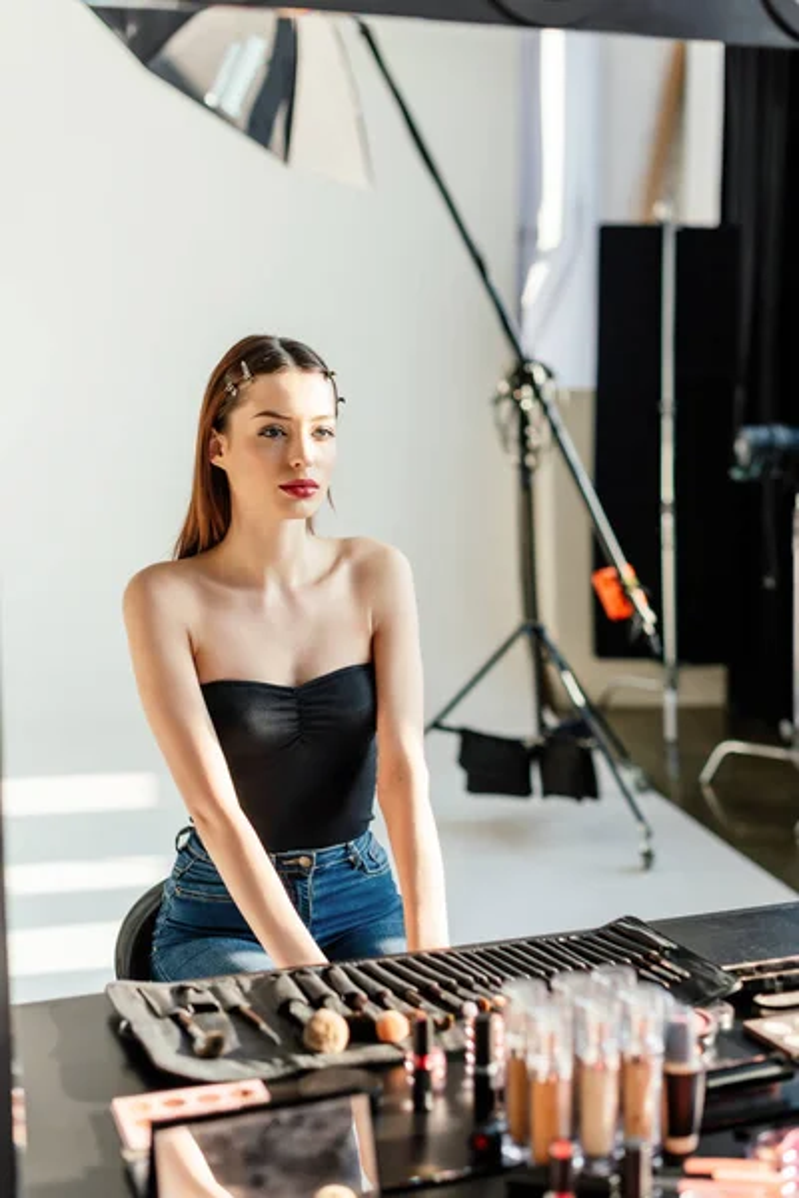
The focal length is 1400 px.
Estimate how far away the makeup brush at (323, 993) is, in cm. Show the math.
Edge pixels: (294, 971), (348, 1014)
Physical size parallel to the image plane: about 5.2 cm
Size in pixels = sqrt((348 - 294)^2 + (1014 - 971)^2) = 69 px
Distance from the camera = focal length * physical size / size in pixels = 1400 * 5.2 / 69 = 105.5 cm
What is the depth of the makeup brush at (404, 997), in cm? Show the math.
Edge pixels: (362, 963), (453, 1019)
Physical size parallel to the image plane: about 8.1 cm
Size in pixels = sqrt((453 - 362)^2 + (1019 - 963)^2) = 107 px
Distance from the camera = focal length * physical size / size in pixels = 1400 * 8.1 / 107 = 106.0 cm
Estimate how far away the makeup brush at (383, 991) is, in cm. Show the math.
Edge pixels: (344, 965), (410, 1015)
Physical size parallel to the image plane: about 6.1 cm
Size in pixels = sqrt((410 - 344)^2 + (1015 - 965)^2) = 83 px
Distance from the camera = focal length * physical size / size in pixels = 1400 * 6.1 / 83 = 102.9 cm
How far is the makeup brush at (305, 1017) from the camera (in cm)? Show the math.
Edge pixels: (278, 974), (339, 1054)
Physical size parallel to the image plane: about 7.1 cm
Size in pixels = sqrt((339 - 278)^2 + (1054 - 974)^2) = 101 px
Distance from the camera = focal length * physical size / size in pixels = 1400 * 7.1 / 101 = 98.4 cm
